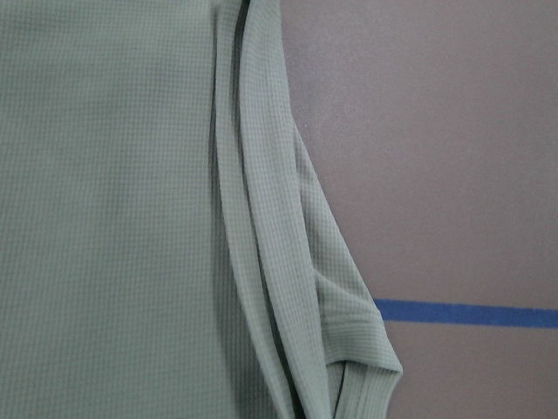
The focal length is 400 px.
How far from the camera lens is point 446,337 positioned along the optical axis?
198mm

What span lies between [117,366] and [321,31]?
0.638ft

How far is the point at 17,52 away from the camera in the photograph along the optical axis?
0.184 meters

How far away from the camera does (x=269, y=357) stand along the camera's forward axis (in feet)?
0.559

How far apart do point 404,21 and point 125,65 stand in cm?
16.1

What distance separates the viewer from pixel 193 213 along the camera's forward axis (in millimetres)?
185

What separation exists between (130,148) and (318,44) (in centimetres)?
11.6

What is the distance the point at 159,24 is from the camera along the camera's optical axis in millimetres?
203

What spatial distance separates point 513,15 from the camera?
0.857 feet

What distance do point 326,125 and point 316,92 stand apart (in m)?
0.019

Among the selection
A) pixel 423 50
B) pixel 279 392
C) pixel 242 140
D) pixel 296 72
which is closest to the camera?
pixel 279 392

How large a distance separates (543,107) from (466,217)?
0.316 ft

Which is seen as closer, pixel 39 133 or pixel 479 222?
pixel 39 133

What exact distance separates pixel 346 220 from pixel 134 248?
0.101 m

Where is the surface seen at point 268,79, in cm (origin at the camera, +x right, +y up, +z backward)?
(-0.6, 6.5, -20.3)

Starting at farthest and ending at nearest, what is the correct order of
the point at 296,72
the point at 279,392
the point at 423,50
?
the point at 423,50
the point at 296,72
the point at 279,392

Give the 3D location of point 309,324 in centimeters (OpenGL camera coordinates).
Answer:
(1.3, -5.1, -17.7)

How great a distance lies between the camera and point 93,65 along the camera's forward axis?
191 mm

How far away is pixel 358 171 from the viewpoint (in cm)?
20.9

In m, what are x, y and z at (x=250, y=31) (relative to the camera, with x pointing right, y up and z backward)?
(-0.015, 0.090, -0.207)

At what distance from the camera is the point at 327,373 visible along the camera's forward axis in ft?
0.580

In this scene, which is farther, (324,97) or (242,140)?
(324,97)

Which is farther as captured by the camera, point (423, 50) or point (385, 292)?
point (423, 50)
